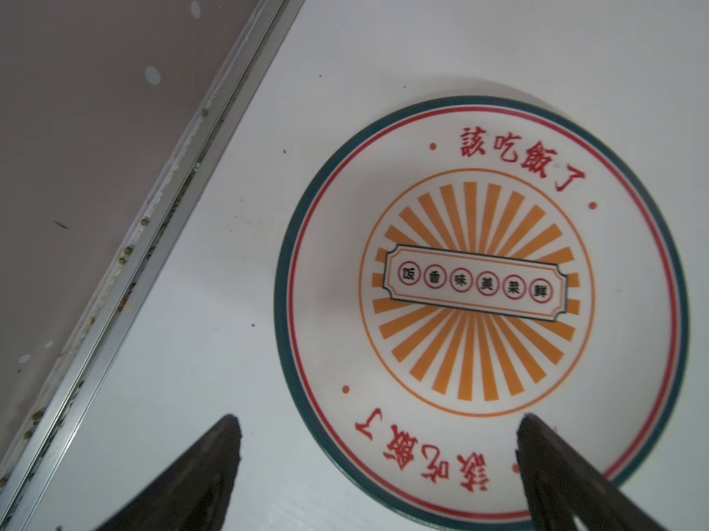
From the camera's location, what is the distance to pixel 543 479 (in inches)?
3.08

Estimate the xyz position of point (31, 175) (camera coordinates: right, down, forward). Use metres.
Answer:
(-0.164, -0.043, 0.165)

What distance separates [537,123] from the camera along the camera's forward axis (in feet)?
0.475

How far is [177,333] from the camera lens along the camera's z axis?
16.3 cm

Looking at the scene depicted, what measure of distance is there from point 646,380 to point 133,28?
1.024ft

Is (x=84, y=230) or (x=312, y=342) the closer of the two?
(x=312, y=342)

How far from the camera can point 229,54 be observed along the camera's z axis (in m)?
0.224

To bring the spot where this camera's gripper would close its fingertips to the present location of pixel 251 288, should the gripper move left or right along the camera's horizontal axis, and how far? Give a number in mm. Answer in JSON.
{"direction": "left", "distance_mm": 59}

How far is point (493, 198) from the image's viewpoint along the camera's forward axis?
145 mm

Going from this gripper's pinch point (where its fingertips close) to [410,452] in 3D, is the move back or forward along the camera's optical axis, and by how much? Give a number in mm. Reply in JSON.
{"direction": "forward", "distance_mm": 41}

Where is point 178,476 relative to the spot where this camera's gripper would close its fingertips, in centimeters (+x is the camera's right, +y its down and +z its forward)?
(-4.7, -0.3, -2.1)

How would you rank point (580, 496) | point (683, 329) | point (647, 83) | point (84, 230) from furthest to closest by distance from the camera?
point (84, 230)
point (647, 83)
point (683, 329)
point (580, 496)

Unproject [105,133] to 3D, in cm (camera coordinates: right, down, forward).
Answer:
(-14.5, -7.2, 18.5)

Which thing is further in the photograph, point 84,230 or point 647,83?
point 84,230

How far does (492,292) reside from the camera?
14.0 centimetres

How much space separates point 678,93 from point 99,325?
354 mm

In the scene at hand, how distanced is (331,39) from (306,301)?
14.5cm

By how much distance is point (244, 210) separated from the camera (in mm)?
167

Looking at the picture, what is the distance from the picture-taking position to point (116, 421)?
0.541 feet

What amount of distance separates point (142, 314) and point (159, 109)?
129mm

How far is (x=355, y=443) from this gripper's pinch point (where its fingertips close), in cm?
5.2

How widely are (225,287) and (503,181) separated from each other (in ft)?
0.498

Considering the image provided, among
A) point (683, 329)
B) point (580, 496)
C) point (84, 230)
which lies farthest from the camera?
point (84, 230)

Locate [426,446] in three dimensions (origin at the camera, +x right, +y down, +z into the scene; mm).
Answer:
(33, 77, 135)

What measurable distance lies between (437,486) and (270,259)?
128 mm

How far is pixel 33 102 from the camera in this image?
0.501 ft
